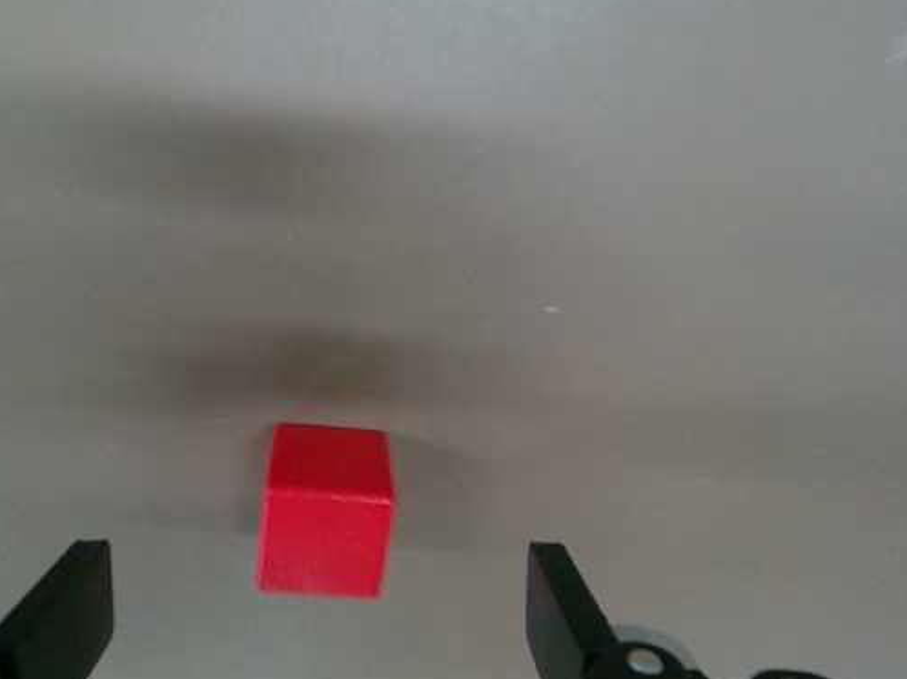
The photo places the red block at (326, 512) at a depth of 26.4 cm.
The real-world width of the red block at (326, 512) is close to 5.0 cm.
